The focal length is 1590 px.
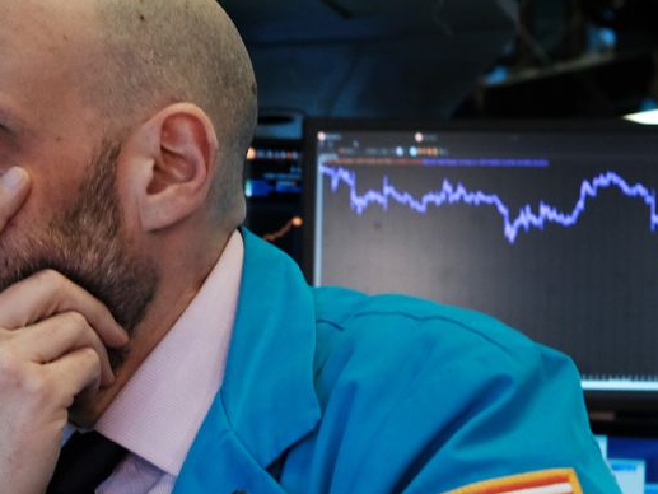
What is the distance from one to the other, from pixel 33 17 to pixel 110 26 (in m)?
0.05

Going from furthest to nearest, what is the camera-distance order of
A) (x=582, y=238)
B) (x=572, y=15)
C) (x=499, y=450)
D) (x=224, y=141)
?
(x=572, y=15), (x=582, y=238), (x=224, y=141), (x=499, y=450)

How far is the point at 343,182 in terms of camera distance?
205 centimetres

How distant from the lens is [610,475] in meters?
1.07

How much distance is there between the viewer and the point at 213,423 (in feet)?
3.59

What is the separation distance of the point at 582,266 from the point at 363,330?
0.92 metres

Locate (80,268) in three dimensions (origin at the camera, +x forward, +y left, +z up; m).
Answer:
(1.14, 0.18, -0.01)

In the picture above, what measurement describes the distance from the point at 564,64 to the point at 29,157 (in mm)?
5147

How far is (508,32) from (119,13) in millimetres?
2286

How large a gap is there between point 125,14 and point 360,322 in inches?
11.1

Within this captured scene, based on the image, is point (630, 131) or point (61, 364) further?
point (630, 131)

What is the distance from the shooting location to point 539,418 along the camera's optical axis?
104cm

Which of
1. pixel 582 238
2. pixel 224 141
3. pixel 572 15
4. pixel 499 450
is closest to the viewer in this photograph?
pixel 499 450

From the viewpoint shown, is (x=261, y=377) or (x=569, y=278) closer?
(x=261, y=377)

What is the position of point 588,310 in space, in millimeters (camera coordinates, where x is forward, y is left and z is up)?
(2039, -326, -81)

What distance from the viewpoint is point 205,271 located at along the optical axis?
47.8 inches

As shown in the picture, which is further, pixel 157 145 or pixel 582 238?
pixel 582 238

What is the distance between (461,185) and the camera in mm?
2052

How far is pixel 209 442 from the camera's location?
3.57ft

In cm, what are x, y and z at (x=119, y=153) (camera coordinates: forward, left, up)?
(115, 15, 7)

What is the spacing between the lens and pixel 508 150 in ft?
6.72

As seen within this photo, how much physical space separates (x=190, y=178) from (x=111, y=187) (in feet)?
0.20

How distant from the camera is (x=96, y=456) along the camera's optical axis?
1159 mm
